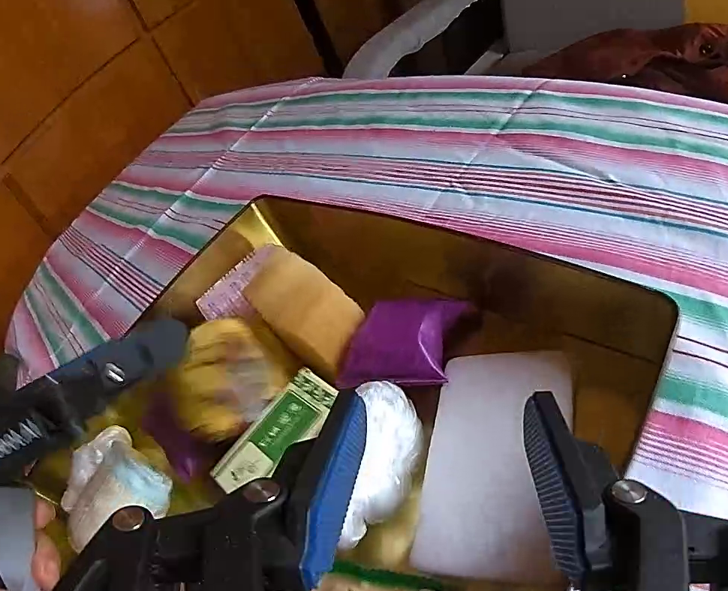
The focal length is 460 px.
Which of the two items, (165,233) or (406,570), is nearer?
(406,570)

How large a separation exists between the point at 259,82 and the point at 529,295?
978mm

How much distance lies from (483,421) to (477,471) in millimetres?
21

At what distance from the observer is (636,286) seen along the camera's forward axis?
0.151m

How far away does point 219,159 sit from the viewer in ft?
1.711

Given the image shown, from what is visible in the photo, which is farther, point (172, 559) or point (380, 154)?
point (380, 154)

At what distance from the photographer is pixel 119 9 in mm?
673

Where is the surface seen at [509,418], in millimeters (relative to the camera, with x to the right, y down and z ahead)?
(57, 49, 172)

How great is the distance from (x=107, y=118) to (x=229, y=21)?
35.0 cm

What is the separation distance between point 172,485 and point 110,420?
7.9 centimetres

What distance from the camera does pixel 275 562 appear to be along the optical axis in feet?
0.227

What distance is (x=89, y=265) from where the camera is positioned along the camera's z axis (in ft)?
1.652

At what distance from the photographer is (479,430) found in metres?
0.175

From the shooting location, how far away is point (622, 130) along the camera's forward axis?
0.909 feet

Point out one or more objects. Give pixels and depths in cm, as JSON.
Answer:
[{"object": "tan sponge", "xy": [304, 308], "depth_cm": 21.5}, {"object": "green-and-white packet", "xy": [274, 432], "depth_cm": 20.0}, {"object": "white foam block", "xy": [491, 468], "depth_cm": 16.3}, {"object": "purple sachet", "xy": [410, 342], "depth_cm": 20.9}]

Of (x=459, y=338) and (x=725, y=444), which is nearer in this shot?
(x=725, y=444)

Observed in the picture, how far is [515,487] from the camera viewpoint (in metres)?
0.154

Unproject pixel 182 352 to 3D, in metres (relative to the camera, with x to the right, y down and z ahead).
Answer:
(-0.073, 0.023, 0.173)
